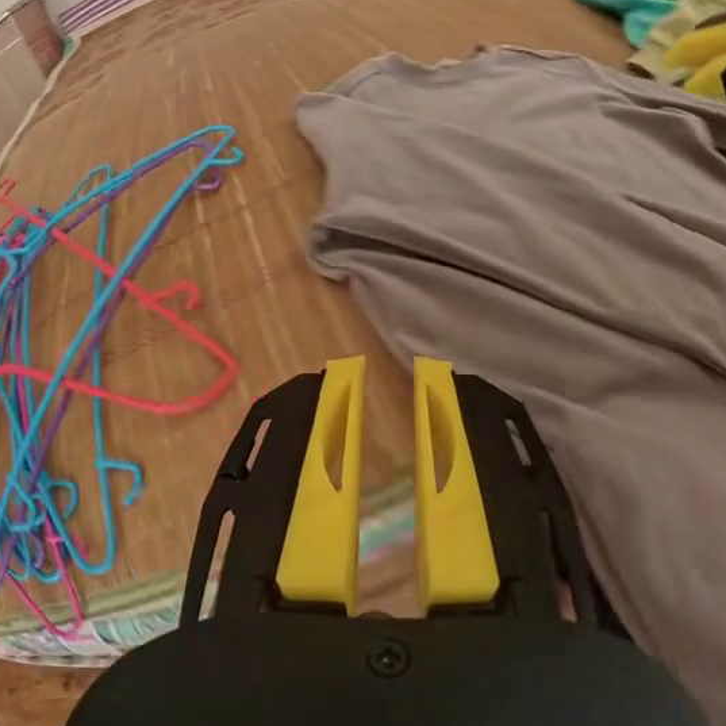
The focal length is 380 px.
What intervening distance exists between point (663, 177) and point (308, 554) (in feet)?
1.332

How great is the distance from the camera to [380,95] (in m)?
0.327

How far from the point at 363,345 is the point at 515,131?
259mm

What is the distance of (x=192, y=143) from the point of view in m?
0.357

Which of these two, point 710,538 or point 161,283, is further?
point 161,283

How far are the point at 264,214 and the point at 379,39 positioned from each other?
39.6cm

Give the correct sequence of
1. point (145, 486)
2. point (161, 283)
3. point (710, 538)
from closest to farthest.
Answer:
point (710, 538)
point (145, 486)
point (161, 283)

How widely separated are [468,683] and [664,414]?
0.688 feet

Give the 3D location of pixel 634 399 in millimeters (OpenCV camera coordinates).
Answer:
(158, 22, 185)

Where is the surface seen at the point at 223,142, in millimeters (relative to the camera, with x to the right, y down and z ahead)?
(-151, -229, 348)

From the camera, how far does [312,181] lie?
31.4 centimetres

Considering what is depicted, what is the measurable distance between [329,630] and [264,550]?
0.023 metres

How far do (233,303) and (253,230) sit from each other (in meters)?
0.071

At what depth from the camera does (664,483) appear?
0.514 feet

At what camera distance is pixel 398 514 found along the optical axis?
0.205m

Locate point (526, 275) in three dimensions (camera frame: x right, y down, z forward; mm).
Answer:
(104, -57, 224)

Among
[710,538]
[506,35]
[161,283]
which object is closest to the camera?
[710,538]

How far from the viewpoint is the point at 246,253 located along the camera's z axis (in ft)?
0.958

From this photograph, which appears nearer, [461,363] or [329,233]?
[461,363]

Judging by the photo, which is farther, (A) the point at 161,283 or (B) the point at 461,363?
(A) the point at 161,283

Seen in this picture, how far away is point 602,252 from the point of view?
22.9 centimetres

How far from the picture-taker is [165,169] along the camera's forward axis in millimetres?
368

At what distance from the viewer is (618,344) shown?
0.199 m
